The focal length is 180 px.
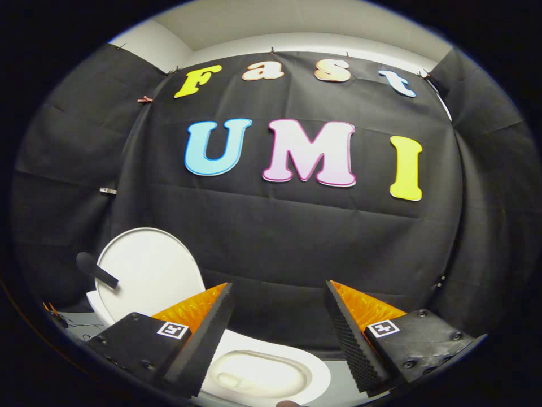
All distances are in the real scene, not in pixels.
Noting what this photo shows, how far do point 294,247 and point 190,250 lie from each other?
47.6 cm

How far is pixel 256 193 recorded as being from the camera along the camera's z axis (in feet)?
2.33

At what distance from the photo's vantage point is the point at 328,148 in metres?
0.66

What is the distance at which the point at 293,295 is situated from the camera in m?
0.63

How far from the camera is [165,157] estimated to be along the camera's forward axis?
86.5 cm

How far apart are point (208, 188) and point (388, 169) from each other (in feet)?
2.44

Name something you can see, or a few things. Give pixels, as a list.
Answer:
- dark handle (96, 269)
- open toilet bowl (259, 373)
- toilet lid (152, 271)

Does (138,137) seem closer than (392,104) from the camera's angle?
No

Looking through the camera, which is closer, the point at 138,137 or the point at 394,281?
the point at 394,281

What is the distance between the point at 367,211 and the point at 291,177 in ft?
1.04

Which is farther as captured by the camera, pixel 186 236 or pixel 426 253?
pixel 186 236

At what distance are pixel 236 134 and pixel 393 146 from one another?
2.219 feet

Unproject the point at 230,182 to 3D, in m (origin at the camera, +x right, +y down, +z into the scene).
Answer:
(-0.169, -0.101, 0.746)

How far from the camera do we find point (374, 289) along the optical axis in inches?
21.77

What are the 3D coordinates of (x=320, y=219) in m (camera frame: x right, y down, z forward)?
(0.176, 0.063, 0.641)

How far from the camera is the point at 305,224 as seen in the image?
2.142ft

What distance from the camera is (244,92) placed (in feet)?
2.66

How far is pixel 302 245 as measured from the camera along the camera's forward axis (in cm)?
64.7
